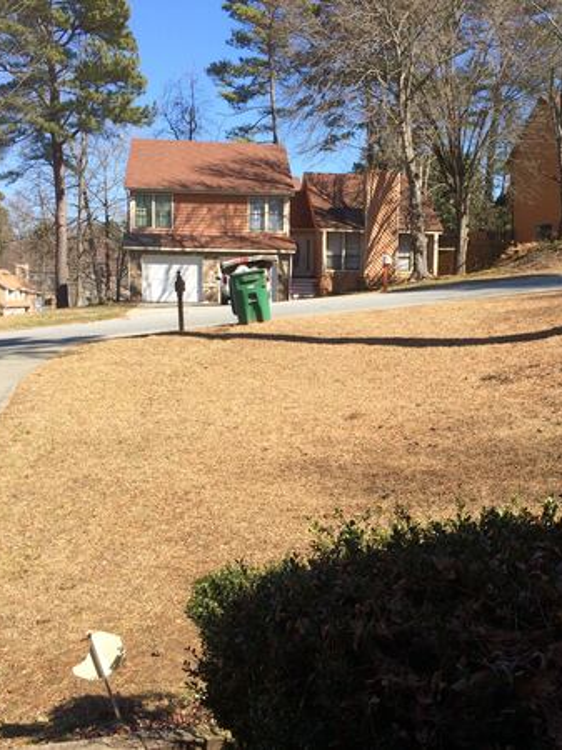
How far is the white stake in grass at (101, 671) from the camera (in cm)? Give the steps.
Opposite edges: (119, 635), (118, 721)
True size ≈ 28.6 cm
Size in the image = √((119 - 118)² + (721 - 635)²) = 86 px
Focal length ≈ 820 px
Distance = focal length × true size / size in the image = 820 × 28.6 / 86 = 272.7 cm
